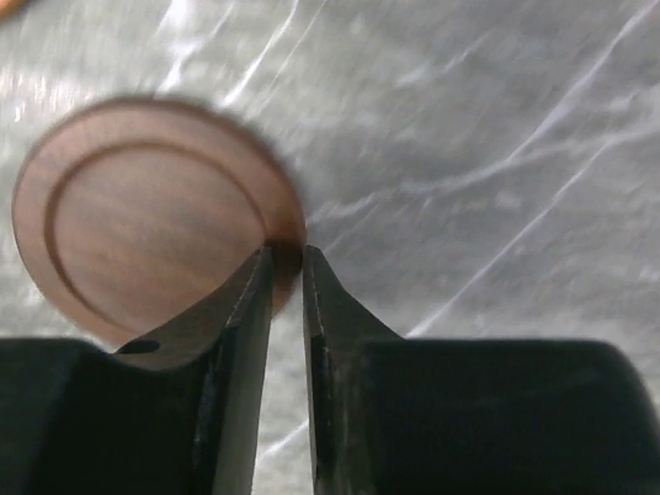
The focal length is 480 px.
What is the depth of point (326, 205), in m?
0.150
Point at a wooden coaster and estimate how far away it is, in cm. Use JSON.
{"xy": [145, 198], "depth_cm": 14.5}
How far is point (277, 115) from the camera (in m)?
0.138
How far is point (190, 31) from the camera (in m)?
0.129
